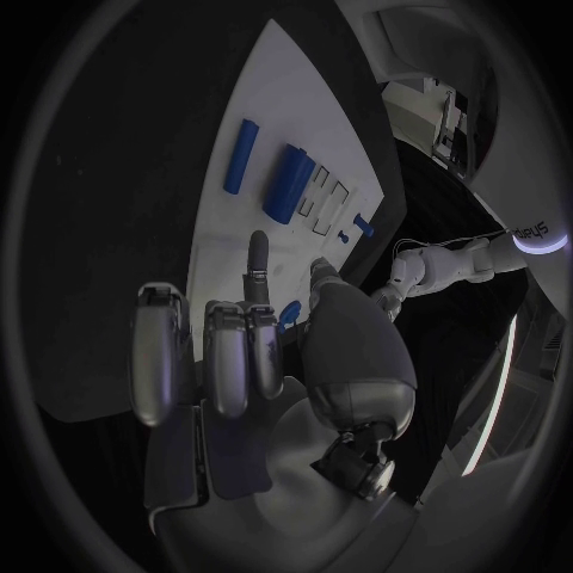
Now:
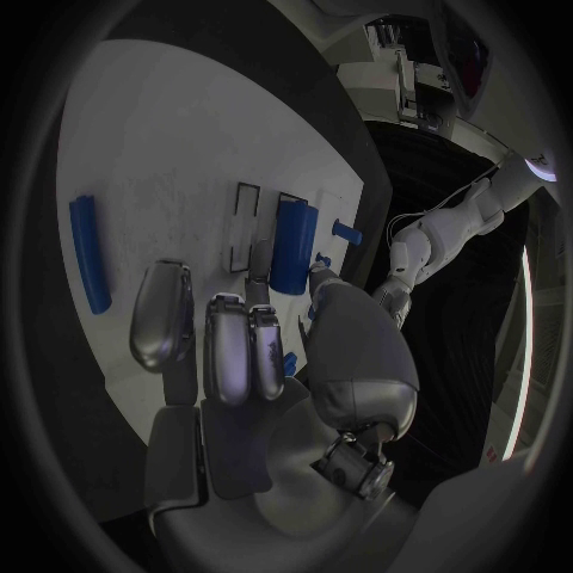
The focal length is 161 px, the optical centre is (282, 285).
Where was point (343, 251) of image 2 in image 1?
[356, 238]
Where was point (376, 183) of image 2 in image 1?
[394, 200]
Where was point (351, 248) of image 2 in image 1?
[363, 239]
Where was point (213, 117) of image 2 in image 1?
[317, 120]
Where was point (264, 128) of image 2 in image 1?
[338, 137]
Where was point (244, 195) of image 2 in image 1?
[320, 172]
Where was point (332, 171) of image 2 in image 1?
[365, 178]
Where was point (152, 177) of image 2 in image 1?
[280, 135]
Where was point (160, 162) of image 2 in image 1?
[287, 130]
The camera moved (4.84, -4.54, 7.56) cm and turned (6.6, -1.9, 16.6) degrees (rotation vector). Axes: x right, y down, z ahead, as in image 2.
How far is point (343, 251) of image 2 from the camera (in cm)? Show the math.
Same point in image 1: (356, 238)
Lens distortion: too large to triangulate
Estimated depth: about 30.1 cm
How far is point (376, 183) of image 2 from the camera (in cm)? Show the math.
Same point in image 1: (394, 200)
Lens distortion: too large to triangulate
Estimated depth: about 34.2 cm
